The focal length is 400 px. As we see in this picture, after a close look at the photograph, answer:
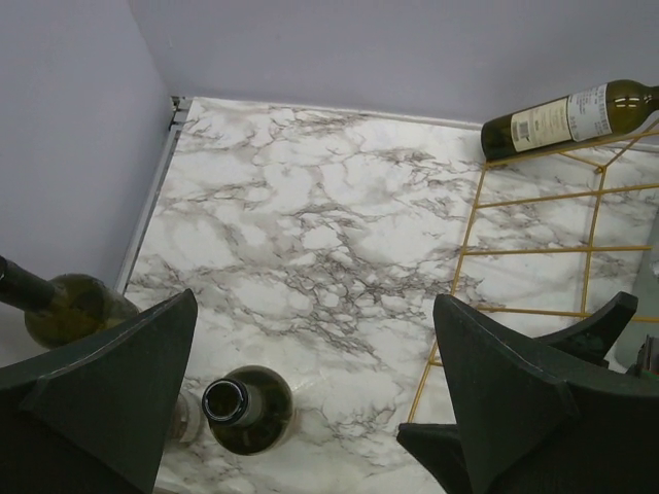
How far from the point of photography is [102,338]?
0.324 feet

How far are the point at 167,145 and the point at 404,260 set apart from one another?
0.451 m

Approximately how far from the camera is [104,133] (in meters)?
0.555

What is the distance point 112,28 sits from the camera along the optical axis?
551mm

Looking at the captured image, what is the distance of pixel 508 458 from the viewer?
88 mm

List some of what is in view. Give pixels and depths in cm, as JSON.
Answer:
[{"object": "rack", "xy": [535, 251], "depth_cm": 61.6}, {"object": "uncorked green bottle", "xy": [242, 406], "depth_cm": 24.9}]

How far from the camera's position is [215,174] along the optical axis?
65.6 cm

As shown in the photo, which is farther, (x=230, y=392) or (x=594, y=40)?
(x=594, y=40)

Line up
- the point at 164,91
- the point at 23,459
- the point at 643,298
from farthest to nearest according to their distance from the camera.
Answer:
1. the point at 164,91
2. the point at 643,298
3. the point at 23,459

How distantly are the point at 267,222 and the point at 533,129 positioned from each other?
1.374 feet

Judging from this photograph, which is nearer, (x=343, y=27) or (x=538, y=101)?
(x=343, y=27)

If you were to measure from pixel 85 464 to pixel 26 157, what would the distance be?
0.461 meters

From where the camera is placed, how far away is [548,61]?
59.9 cm

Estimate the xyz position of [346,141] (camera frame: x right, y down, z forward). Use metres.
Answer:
(0.023, -0.190, 0.692)

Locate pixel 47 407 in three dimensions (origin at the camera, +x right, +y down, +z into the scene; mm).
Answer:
(-51, 28, 72)

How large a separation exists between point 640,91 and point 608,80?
129 millimetres

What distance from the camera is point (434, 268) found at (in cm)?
60.1

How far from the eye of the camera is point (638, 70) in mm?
597
